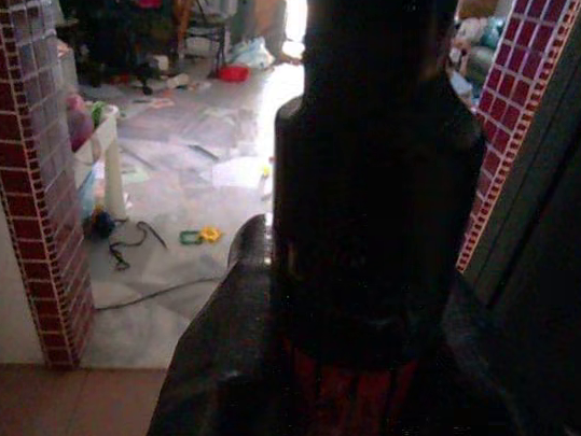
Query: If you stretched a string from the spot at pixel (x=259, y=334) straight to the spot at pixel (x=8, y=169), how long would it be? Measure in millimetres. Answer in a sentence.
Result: Measured in 3D, the distance from the spot at pixel (x=259, y=334) to the spot at pixel (x=8, y=169) is 834 millimetres.
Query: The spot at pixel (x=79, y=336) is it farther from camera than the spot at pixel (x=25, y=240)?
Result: yep
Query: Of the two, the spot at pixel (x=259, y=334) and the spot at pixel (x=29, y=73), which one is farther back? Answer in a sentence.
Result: Of the spot at pixel (x=259, y=334) and the spot at pixel (x=29, y=73), the one with the larger depth is the spot at pixel (x=29, y=73).
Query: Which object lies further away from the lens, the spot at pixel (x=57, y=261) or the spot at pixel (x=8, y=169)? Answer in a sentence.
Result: Out of the spot at pixel (x=57, y=261) and the spot at pixel (x=8, y=169), the one further from the camera is the spot at pixel (x=57, y=261).
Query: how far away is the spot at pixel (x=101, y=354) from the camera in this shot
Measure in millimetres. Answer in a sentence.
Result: The spot at pixel (x=101, y=354) is at a depth of 1063 millimetres.
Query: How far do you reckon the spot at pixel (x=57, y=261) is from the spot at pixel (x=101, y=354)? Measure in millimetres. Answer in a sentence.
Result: The actual distance between the spot at pixel (x=57, y=261) and the spot at pixel (x=101, y=354) is close to 311 millimetres.
